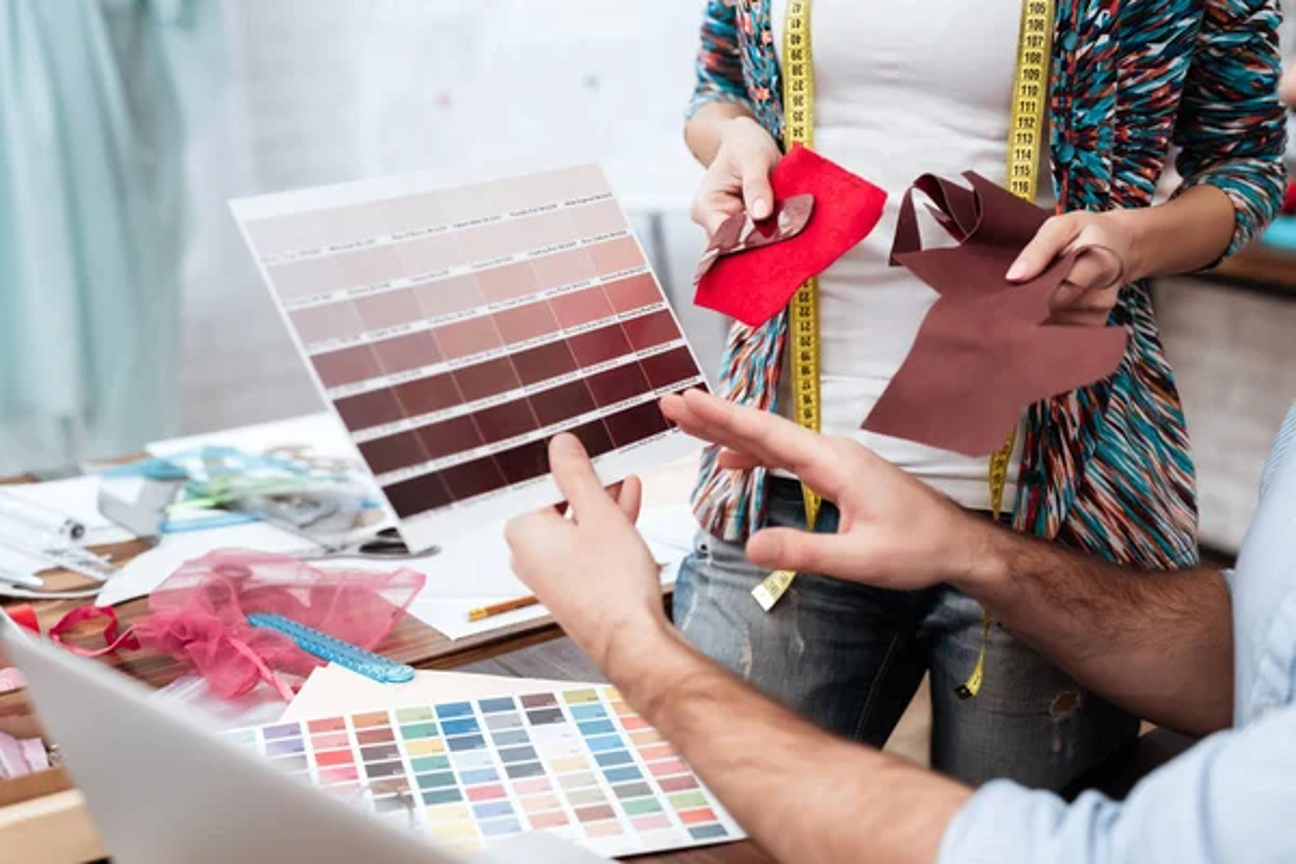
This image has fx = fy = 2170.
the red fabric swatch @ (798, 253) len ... 0.13 m.
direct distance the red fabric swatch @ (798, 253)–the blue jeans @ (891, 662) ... 0.38 m.
